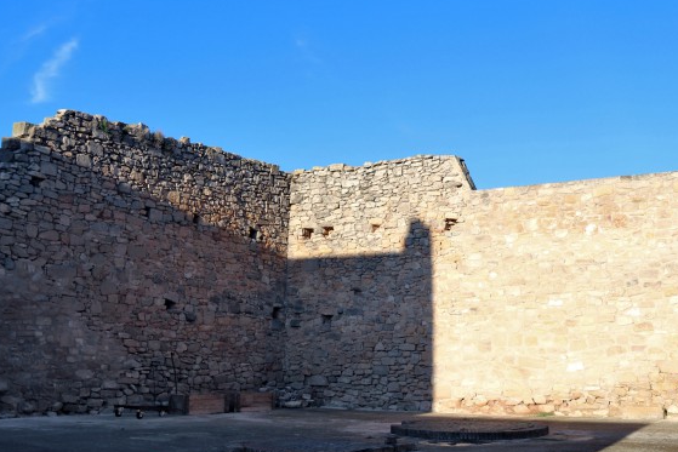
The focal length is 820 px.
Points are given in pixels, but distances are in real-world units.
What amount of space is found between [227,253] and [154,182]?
6.65ft

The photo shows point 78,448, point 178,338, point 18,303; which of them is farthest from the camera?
point 178,338

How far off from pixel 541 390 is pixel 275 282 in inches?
223

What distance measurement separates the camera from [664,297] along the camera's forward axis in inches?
493

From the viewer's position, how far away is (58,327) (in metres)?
12.6

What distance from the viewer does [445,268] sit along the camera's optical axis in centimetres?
1469

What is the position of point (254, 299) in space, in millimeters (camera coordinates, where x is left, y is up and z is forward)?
(1631, -1422, 15840)

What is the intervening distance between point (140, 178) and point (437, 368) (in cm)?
616

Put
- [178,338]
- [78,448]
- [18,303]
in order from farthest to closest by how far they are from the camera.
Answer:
[178,338] → [18,303] → [78,448]

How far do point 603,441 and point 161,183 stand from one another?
8.80 meters

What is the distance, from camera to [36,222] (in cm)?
1255

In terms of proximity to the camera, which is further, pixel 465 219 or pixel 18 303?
pixel 465 219

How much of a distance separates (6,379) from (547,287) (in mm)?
8441

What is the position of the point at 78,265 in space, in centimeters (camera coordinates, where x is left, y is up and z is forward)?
(410, -63, 1302)

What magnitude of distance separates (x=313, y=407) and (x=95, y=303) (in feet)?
15.2

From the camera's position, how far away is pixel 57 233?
12801mm

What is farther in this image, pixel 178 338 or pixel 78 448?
pixel 178 338

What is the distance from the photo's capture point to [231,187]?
15734mm

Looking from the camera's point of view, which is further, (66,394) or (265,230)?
(265,230)

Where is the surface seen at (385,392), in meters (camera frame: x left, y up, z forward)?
(-0.84, -3.03, 15.01)

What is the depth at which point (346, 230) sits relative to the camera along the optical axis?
52.4 ft

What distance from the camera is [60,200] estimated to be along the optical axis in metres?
12.9

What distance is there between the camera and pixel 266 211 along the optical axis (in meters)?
16.3
